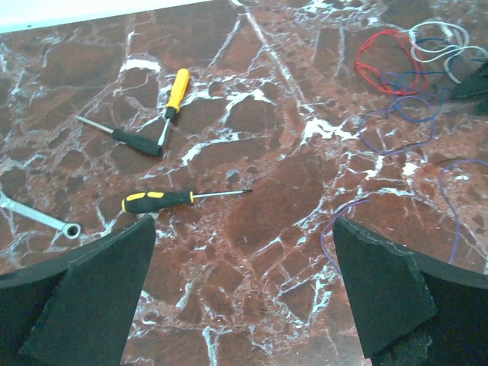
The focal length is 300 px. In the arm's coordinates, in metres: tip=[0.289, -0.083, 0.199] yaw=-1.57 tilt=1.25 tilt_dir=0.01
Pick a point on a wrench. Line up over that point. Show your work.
Wrench: pixel (38, 217)
Where the gripper would land: (245, 265)
Error right in the picture: about -0.259 m
Error up in the picture: about 0.059 m
Picture right, in the arm's axes = (cos(yaw), sin(yaw)) = (cos(-1.57), sin(-1.57)) = (0.001, -1.000)
Picture up, in the arm's axes = (-sin(yaw), cos(yaw)) = (1.000, 0.001)
Move = error right * picture right + error up * picture up = -0.259 * (0.001, -1.000) + 0.059 * (1.000, 0.001) = (0.059, 0.259) m
Goal = tip + move = (0.289, -0.083) + (0.059, 0.259) = (0.348, 0.176) m
Length of the move = sqrt(0.059^2 + 0.259^2) = 0.266 m
Lined up before the move (within 0.02 m)? 0.266 >= 0.02, so no
